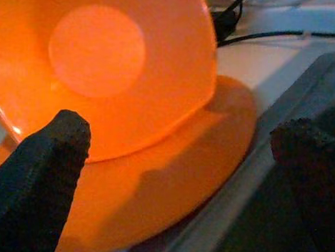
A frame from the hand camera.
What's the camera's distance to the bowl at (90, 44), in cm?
Close to 25.0 centimetres.
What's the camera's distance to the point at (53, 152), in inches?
I'd say 2.8 inches.
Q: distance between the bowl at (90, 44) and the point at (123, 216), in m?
Roughly 0.156 metres in a straight line.
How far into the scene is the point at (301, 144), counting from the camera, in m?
0.087 metres, roughly.
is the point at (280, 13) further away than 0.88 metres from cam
no
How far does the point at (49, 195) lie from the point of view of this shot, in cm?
Close to 7.0 centimetres.
